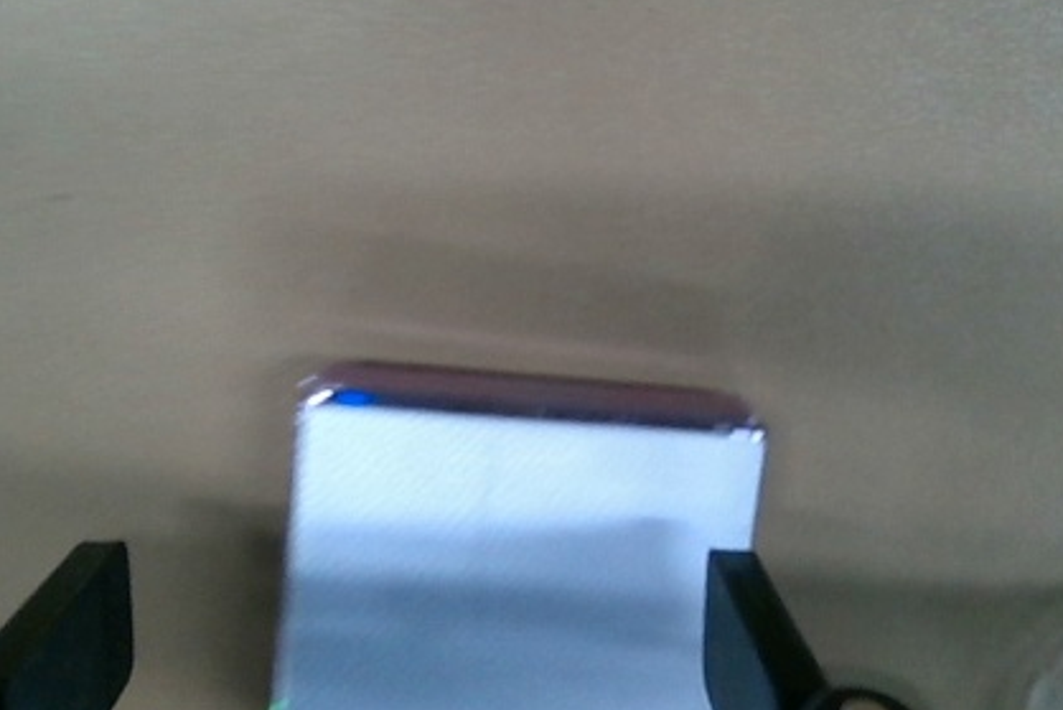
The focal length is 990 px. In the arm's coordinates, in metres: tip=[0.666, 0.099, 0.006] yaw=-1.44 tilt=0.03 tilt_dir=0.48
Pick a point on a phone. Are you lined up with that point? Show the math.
Phone: pixel (499, 535)
Spot straight below the gripper: (427, 573)
Gap right in the image ≈ 0.012 m
Gap up in the image ≈ 0.008 m
Image right, in the arm's axes = (cos(yaw), sin(yaw)) = (cos(-1.44), sin(-1.44)) = (0.130, -0.991)
Image up, in the arm's axes = (-sin(yaw), cos(yaw)) = (0.991, 0.130)
Move = gap right · image right + gap up · image up = 0.012 · (0.130, -0.991) + 0.008 · (0.991, 0.130) = (0.009, -0.011) m
New position = tip + move = (0.666, 0.099) + (0.009, -0.011) = (0.675, 0.088) m
Distance to move = √(0.009² + (-0.011)²) = 0.014 m
Lined up (within 0.02 m)? 0.014 < 0.02, so yes
